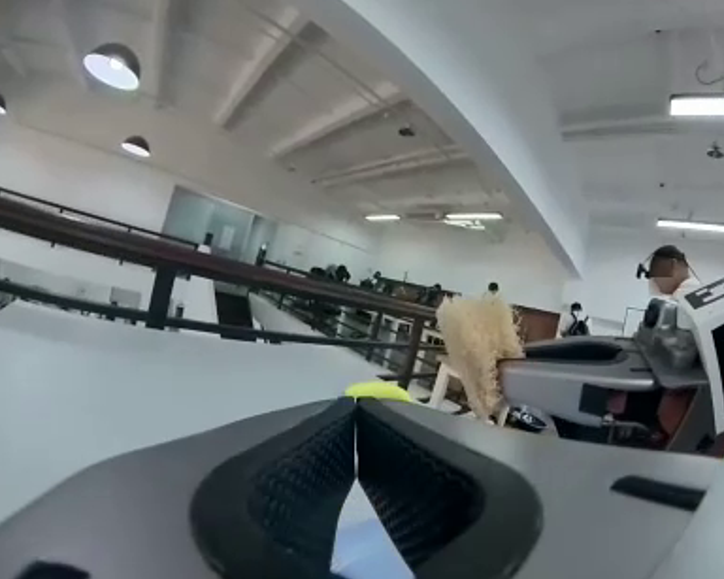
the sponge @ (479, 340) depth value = 0.18 m.
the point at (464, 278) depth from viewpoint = 5.76 m.
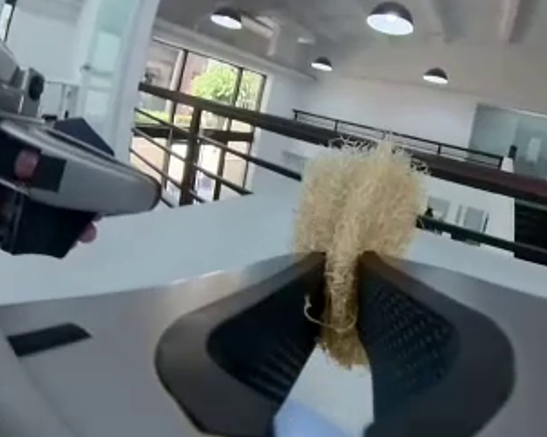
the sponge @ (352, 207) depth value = 0.11 m.
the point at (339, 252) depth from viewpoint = 0.11 m.
